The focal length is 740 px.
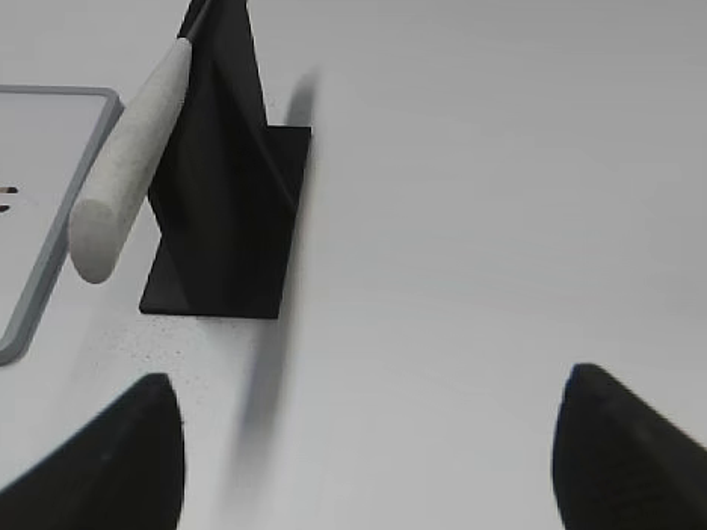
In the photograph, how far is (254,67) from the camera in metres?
0.465

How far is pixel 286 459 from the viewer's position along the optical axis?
37.0 centimetres

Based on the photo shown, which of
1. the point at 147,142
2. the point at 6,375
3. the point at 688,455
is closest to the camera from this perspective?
the point at 688,455

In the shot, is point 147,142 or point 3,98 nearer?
point 147,142

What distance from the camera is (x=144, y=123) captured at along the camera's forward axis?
0.304 metres

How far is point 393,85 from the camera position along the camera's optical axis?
0.545m

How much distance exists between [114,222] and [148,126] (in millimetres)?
58

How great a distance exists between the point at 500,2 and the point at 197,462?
43.7 centimetres

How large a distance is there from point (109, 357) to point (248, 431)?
9.2 cm

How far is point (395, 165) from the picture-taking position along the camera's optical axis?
1.626ft

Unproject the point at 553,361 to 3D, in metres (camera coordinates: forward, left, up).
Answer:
(0.399, -0.109, -0.053)

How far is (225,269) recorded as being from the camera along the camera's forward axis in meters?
0.422

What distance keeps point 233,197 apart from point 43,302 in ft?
0.412

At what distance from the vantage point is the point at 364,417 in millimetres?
383

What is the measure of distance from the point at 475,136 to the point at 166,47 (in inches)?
9.76

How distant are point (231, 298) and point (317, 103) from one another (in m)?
0.178

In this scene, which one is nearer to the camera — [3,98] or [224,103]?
[224,103]

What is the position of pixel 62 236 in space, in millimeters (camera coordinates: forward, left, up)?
(464, 178, 17)

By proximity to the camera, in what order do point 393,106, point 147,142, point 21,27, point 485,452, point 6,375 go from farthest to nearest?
point 21,27 → point 393,106 → point 6,375 → point 485,452 → point 147,142

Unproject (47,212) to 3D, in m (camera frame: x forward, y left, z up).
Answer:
(0.471, 0.190, 0.033)

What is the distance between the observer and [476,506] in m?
0.352

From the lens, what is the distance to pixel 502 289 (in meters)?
0.430

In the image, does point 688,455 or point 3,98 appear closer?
point 688,455
